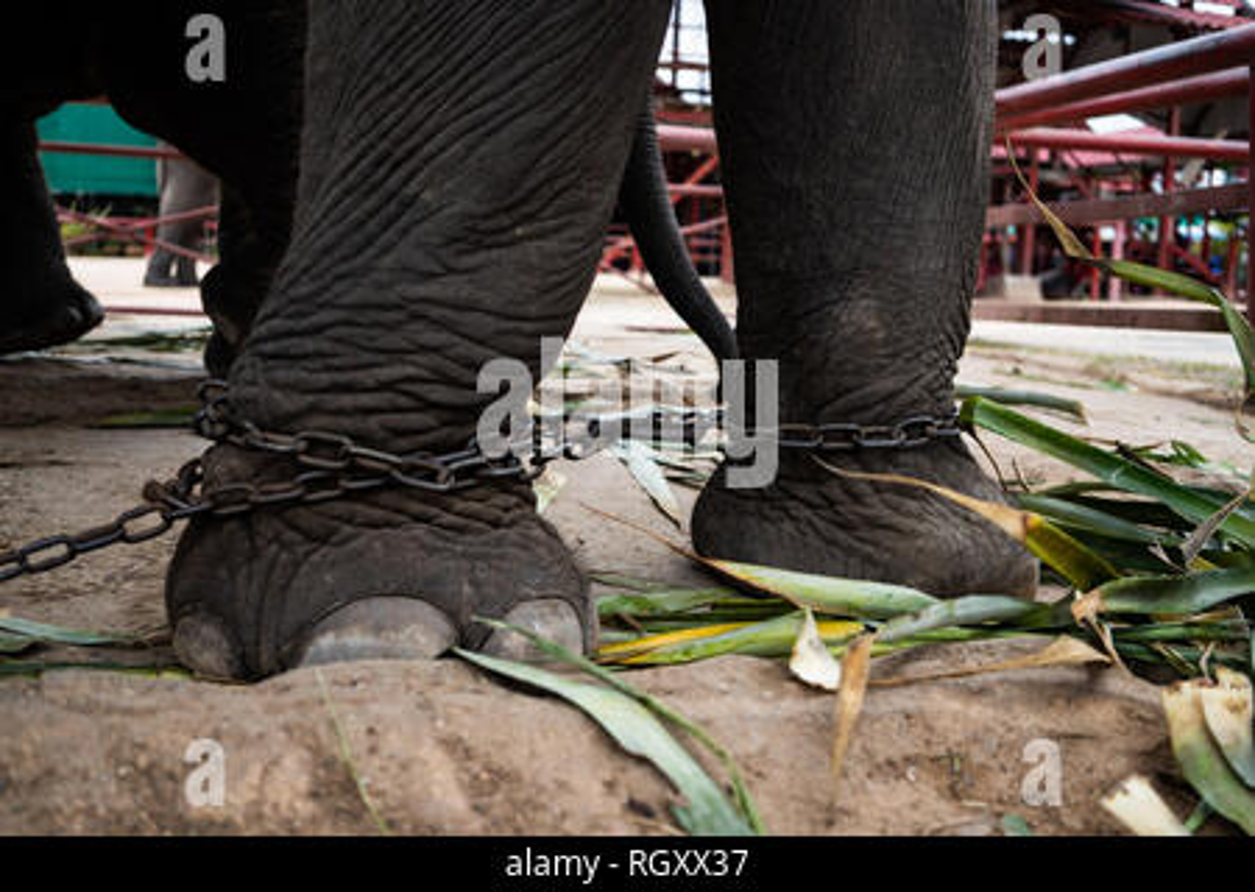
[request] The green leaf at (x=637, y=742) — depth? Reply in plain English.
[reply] The camera is separated from the green leaf at (x=637, y=742) by 1.523 m.
